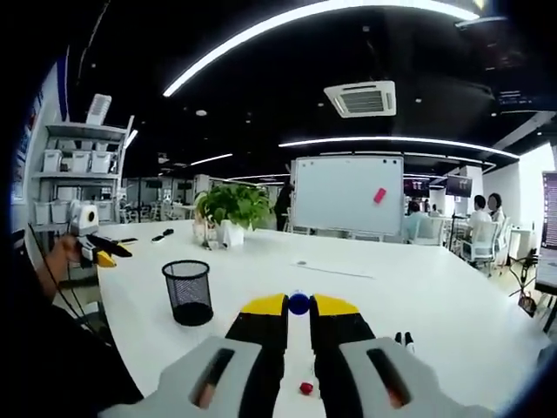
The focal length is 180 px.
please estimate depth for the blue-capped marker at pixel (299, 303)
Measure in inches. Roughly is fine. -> 4 inches
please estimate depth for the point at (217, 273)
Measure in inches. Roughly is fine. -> 20 inches
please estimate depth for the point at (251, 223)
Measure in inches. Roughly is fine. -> 34 inches
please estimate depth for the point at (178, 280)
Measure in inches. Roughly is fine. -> 9 inches
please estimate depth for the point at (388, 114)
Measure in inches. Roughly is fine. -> 92 inches
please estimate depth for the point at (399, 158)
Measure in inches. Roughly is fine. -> 46 inches
